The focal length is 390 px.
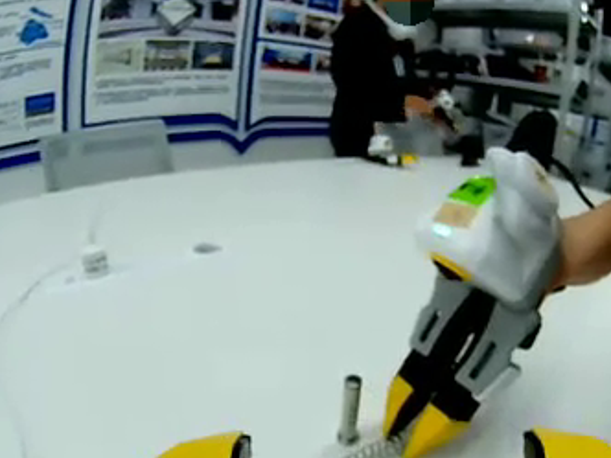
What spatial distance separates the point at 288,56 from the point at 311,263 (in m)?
2.193

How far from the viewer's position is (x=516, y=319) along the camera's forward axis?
0.202m

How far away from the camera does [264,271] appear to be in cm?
51.0

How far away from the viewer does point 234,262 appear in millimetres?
530

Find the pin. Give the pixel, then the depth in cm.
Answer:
[352, 407], 23.4 cm

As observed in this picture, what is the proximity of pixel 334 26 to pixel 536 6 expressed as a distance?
1.377 metres

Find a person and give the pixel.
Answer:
[378,61]

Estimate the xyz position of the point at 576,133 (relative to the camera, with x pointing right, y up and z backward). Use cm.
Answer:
(195.5, 75.5, -230.9)

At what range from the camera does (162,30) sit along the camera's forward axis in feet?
6.195

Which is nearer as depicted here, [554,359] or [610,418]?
[610,418]

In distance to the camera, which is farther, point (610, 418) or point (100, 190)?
point (100, 190)

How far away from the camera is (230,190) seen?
2.946ft

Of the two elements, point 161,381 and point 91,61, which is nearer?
point 161,381

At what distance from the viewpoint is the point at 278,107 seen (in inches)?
97.98

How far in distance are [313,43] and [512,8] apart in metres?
1.360

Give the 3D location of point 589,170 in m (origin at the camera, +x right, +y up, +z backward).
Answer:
(2.513, 0.585, -2.804)

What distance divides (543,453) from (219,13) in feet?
8.013

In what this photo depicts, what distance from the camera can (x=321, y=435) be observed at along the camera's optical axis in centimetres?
25.6

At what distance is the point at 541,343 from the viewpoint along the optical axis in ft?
1.155
